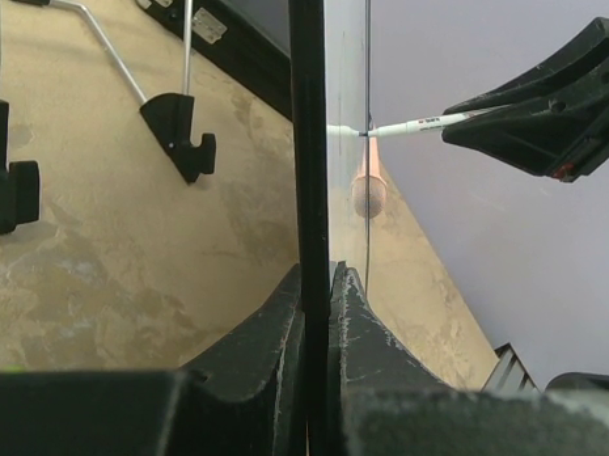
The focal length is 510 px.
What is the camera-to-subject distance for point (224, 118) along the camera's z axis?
49.4 cm

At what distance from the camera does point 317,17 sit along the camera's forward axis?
3.51 inches

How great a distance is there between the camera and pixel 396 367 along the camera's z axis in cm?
7.6

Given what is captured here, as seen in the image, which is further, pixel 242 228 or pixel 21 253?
pixel 242 228

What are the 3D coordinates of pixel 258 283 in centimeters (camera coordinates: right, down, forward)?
(-3.5, 4.2, 40.2)

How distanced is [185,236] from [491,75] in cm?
53.4

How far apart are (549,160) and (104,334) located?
305mm

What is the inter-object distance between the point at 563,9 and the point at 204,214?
566 mm

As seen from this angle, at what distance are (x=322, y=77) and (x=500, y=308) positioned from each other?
71.7cm

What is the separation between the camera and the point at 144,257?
0.333 meters

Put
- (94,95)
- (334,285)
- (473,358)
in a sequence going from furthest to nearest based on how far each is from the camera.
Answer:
(473,358)
(94,95)
(334,285)

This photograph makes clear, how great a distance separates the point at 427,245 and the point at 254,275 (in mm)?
392

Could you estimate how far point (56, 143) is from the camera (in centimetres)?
32.9

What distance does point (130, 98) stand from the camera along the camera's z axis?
403 mm

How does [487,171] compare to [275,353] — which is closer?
[275,353]

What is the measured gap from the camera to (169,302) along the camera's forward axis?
329 mm

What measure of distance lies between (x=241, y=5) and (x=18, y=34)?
0.725ft

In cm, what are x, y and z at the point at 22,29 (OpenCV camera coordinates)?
(-19.2, -13.6, 35.8)

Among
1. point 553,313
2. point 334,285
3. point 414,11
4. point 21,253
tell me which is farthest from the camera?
point 414,11

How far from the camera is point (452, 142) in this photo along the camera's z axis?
0.359 m

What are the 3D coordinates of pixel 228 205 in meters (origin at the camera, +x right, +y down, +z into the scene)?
(-0.062, -0.019, 0.427)

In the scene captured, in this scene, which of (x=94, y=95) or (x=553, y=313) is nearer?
(x=94, y=95)

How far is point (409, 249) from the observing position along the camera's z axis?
2.195ft
